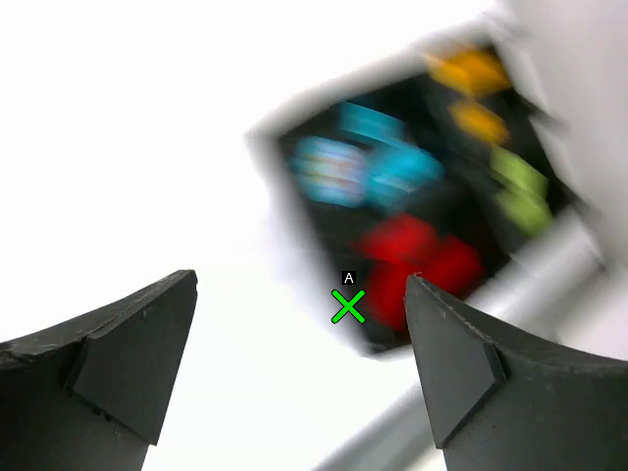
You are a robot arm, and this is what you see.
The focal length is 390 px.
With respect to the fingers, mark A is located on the right.
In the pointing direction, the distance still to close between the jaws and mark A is 11 cm.
